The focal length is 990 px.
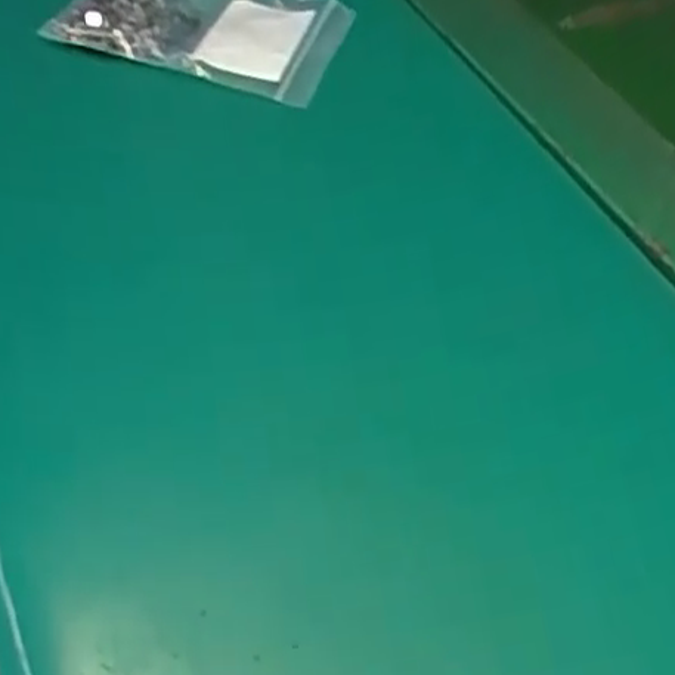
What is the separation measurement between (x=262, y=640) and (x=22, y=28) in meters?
0.569

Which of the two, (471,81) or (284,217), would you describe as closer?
(471,81)

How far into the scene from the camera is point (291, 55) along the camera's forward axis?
532 mm

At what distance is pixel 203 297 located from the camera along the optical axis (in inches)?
26.03

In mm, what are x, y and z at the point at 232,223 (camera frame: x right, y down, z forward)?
(-64, -69, 600)

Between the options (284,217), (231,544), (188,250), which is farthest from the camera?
(231,544)

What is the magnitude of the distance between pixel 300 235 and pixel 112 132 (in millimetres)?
125

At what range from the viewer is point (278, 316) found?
0.658m

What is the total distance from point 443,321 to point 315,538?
240mm

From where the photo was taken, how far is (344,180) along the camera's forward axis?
54.8 centimetres

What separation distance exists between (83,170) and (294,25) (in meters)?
0.159

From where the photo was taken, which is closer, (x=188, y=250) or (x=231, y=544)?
(x=188, y=250)

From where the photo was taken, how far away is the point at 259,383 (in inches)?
28.01

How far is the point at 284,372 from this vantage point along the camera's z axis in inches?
27.62

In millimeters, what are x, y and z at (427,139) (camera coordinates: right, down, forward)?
(48, -107, 544)

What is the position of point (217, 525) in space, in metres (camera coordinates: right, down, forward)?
(-0.099, 0.155, 0.807)

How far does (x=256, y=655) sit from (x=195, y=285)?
1.280 ft

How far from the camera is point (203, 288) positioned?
660 millimetres

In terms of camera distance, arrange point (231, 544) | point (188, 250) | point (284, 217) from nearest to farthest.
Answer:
1. point (284, 217)
2. point (188, 250)
3. point (231, 544)

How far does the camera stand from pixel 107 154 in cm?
59.0

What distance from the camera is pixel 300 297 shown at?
64.1cm

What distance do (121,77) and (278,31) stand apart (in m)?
0.089

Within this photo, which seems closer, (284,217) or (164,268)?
(284,217)
